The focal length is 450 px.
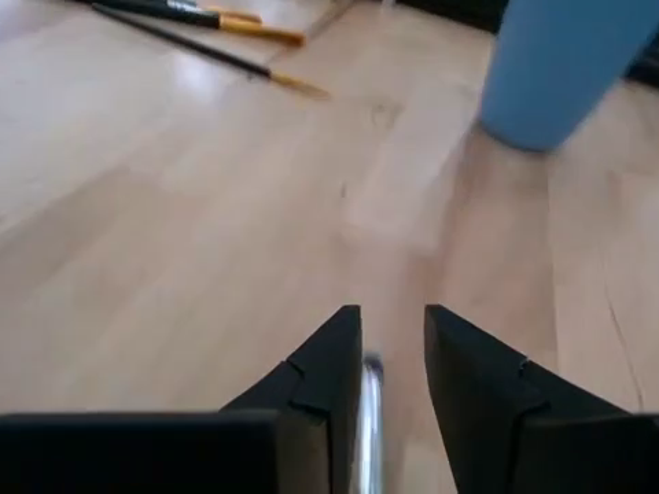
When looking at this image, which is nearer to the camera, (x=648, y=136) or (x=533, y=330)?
(x=533, y=330)

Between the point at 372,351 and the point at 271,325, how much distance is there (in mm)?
34

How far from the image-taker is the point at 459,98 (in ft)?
1.03

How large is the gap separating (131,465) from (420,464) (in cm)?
10.4

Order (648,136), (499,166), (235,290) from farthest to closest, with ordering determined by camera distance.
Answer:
1. (648,136)
2. (499,166)
3. (235,290)

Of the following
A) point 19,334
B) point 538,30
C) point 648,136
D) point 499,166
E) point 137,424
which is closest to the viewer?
point 137,424

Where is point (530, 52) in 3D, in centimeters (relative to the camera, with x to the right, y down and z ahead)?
(10.6, -10.3, 22.9)

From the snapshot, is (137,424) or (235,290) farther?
(235,290)

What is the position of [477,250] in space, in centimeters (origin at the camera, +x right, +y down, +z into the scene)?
(6.5, 0.2, 19.3)

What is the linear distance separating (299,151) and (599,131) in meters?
0.24

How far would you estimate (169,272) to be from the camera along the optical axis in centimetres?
15.4

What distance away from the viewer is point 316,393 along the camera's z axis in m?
0.07

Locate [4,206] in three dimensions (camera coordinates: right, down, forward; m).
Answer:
(-0.114, -0.014, 0.161)

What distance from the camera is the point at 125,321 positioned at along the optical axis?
0.450 feet

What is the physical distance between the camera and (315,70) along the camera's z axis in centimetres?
29.6

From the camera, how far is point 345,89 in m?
0.28

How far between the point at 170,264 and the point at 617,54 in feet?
0.77

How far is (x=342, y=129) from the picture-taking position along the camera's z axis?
0.25m

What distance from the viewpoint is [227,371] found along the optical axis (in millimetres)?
131

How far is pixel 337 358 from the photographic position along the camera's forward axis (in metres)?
0.08

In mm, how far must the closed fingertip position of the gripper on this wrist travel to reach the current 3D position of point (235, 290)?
66

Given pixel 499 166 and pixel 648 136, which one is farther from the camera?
pixel 648 136

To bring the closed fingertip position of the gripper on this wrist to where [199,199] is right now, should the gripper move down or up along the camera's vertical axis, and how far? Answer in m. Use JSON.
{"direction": "up", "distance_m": 0.039}

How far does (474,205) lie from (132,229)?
0.15 metres

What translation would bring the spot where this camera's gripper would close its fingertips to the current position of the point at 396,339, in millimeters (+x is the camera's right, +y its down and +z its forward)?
(7, 12, 42)

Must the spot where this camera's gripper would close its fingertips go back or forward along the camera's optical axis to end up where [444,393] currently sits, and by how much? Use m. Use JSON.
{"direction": "back", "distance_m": 0.022}

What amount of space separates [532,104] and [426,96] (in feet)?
0.26
